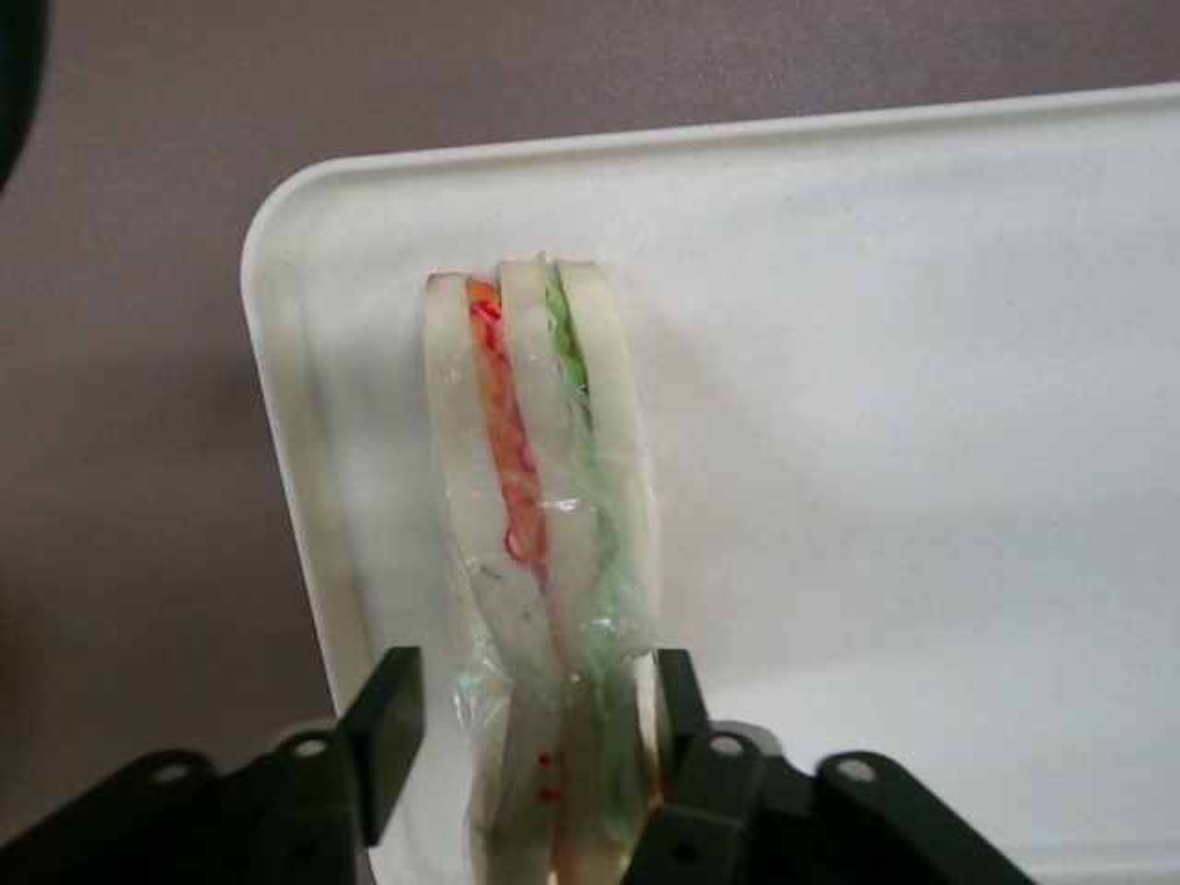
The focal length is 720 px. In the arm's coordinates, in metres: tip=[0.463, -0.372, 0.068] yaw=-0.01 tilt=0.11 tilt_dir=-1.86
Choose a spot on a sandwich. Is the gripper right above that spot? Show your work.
Sandwich: at (542, 537)
Where the gripper would land: (541, 681)
Error right in the image ≈ 0.002 m
Error up in the image ≈ 0.036 m
Image right, in the arm's axes = (cos(yaw), sin(yaw)) = (cos(-0.01), sin(-0.01)) = (1.000, -0.010)
Image up, in the arm's axes = (-sin(yaw), cos(yaw)) = (0.010, 1.000)
Move = error right × image right + error up × image up = 0.002 × (1.000, -0.010) + 0.036 × (0.010, 1.000) = (0.002, 0.036) m
Goal = tip + move = (0.463, -0.372) + (0.002, 0.036) = (0.465, -0.336) m
Distance to move = √(0.002² + 0.036²) = 0.036 m
Lined up (within 0.02 m)? 0.036 ≥ 0.02, so no
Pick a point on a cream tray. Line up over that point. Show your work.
Cream tray: at (920, 369)
Where the gripper would land: (541, 681)
Error right in the image ≈ 0.105 m
Error up in the image ≈ 0.061 m
Image right, in the arm's axes = (cos(yaw), sin(yaw)) = (cos(-0.01), sin(-0.01)) = (1.000, -0.010)
Image up, in the arm's axes = (-sin(yaw), cos(yaw)) = (0.010, 1.000)
Move = error right × image right + error up × image up = 0.105 × (1.000, -0.010) + 0.061 × (0.010, 1.000) = (0.106, 0.060) m
Goal = tip + move = (0.463, -0.372) + (0.106, 0.060) = (0.569, -0.312) m
Distance to move = √(0.106² + 0.060²) = 0.122 m
Lined up to begin with (within 0.02 m)? 0.122 ≥ 0.02, so no
